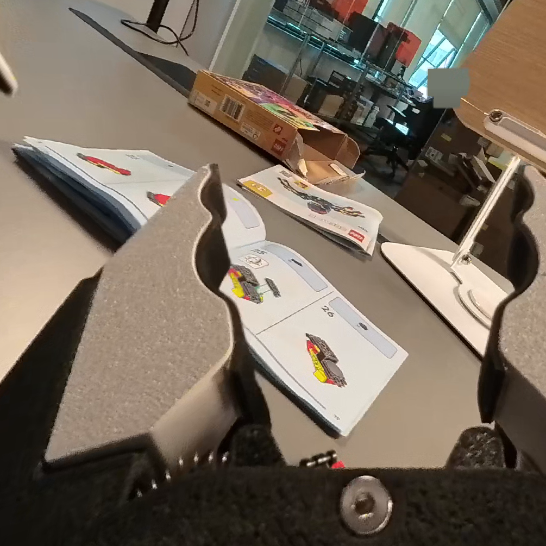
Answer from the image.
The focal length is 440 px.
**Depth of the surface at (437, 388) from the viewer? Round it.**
It's about 28 centimeters away.

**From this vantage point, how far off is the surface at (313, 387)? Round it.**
It's 23 centimeters away.

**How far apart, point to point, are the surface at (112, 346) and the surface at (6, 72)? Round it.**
~19 centimeters

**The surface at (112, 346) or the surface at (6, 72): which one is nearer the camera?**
I'd say the surface at (112, 346).

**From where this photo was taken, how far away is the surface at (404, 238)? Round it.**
49 centimeters, roughly.

